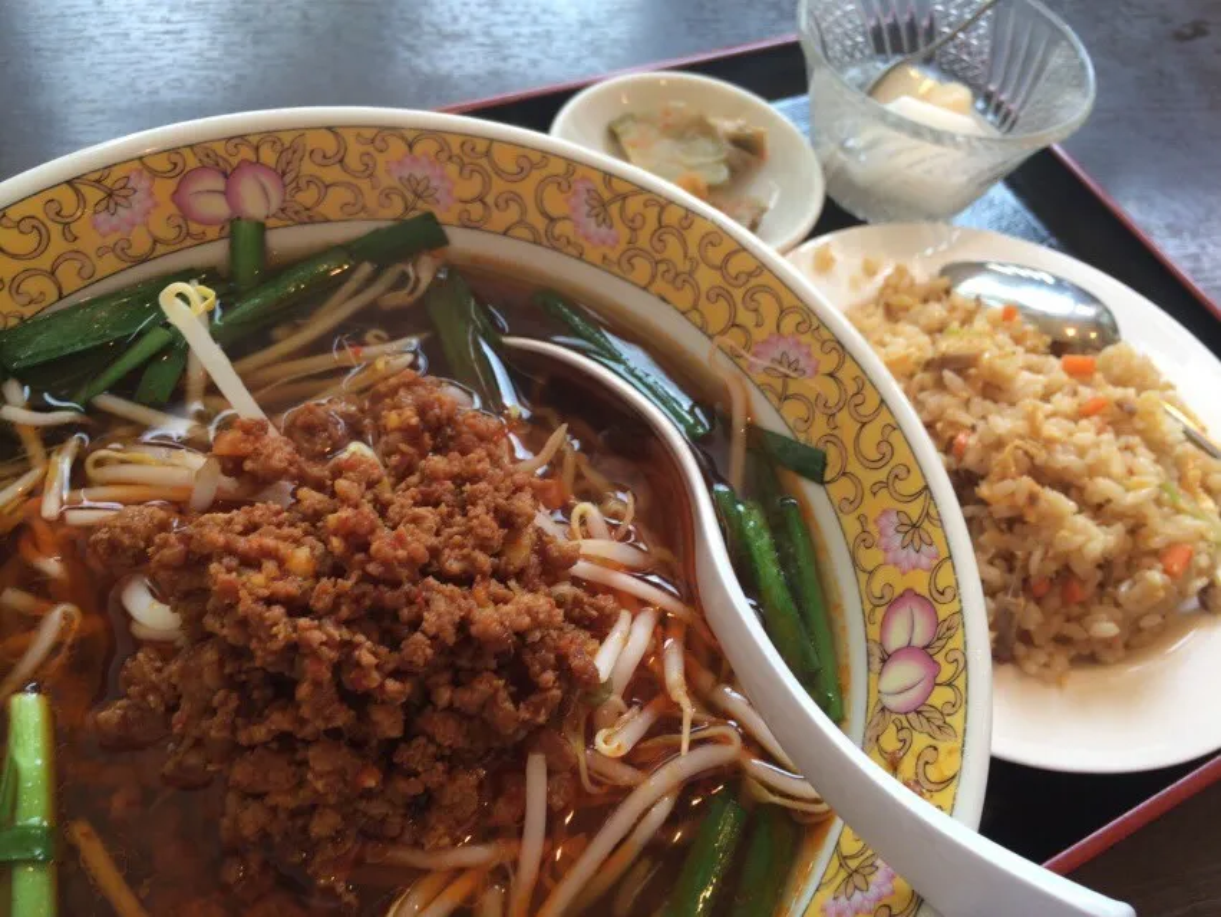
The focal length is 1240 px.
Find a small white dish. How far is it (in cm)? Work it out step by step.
Pixel: (715, 99)
Edges: (588, 88), (824, 191)
Size in pixels = sqrt((824 - 588)**2 + (191 - 88)**2) = 257 px
True size ~ 8.0 cm
Depth = focal length * true size / size in pixels = 1240 * 8.0 / 257 = 38.6 cm
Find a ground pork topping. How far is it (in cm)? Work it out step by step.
Pixel: (357, 632)
Edges: (224, 873), (495, 421)
Size in pixels = sqrt((495 - 224)**2 + (873 - 421)**2) = 527 px
True size ~ 9.3 cm
Depth = focal length * true size / size in pixels = 1240 * 9.3 / 527 = 21.9 cm
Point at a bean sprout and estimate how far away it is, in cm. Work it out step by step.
Pixel: (677, 678)
Edges: (670, 623), (686, 752)
Size in pixels = sqrt((686 - 670)**2 + (752 - 623)**2) = 130 px
True size ~ 2.7 cm
Depth = focal length * true size / size in pixels = 1240 * 2.7 / 130 = 25.8 cm
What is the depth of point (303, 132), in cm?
27.1
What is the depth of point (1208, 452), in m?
0.350
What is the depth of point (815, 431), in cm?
26.7
